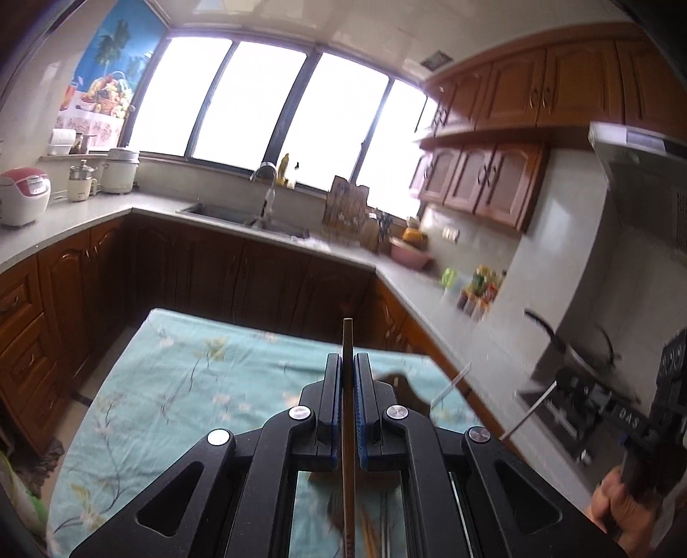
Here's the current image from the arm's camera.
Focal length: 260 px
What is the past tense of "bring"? The past tense of "bring" is "brought".
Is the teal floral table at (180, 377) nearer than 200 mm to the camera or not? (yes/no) no
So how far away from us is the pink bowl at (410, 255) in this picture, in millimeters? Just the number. 1834
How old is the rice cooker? The photo can't show how old the rice cooker is, so I can't tell.
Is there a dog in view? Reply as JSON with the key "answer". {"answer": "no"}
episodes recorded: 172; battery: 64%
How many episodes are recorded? 172 episodes have been recorded.
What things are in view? There are wooden cabinets, windows, a sink with a faucet, a rice cooker, a pink bowl, a pan on a stove, a range hood, a cloth-covered table, a thin wooden stick and a black gripper.
